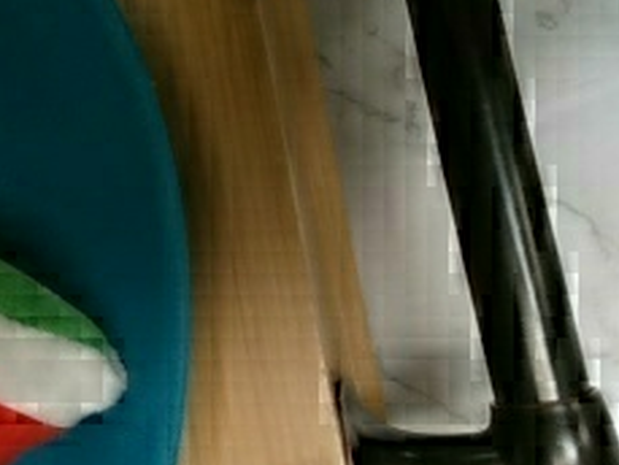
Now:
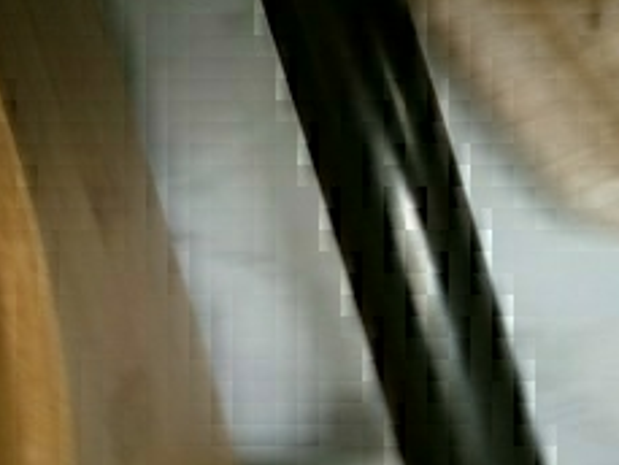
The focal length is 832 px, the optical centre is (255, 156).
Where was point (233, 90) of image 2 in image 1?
[536, 67]
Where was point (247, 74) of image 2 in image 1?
[548, 56]
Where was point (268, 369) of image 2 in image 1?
hidden
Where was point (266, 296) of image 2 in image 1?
hidden
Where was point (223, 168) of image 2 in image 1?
hidden
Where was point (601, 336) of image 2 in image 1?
out of view
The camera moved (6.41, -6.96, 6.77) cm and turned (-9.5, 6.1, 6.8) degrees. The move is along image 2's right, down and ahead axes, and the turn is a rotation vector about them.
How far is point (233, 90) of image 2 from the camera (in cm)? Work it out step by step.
Same point in image 1: (536, 67)
Lens distortion: small
Without the rotation = (536, 67) rotated by (9.5, -6.1, -6.8) degrees = (428, -100)
Disparity in x = 428 - 233 = 195 px
Pixels from centre = 428 - 255 = 173 px
Depth = (focal length * move right - pixels from centre * move ahead) / disparity = (832 * 6.41 - 173 * 6.77) / 195 = (5333.12 - 1171.21) / 195 = 4161.91 / 195 = 21.3 cm
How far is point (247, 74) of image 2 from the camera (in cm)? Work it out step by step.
Same point in image 1: (548, 56)
Lens distortion: small
Without the rotation = (548, 56) rotated by (9.5, -6.1, -6.8) degrees = (439, -112)
Disparity in x = 439 - 247 = 192 px
Pixels from centre = 439 - 255 = 184 px
Depth = (focal length * move right - pixels from centre * move ahead) / disparity = (832 * 6.41 - 184 * 6.77) / 192 = (5333.12 - 1245.68) / 192 = 4087.44 / 192 = 21.3 cm
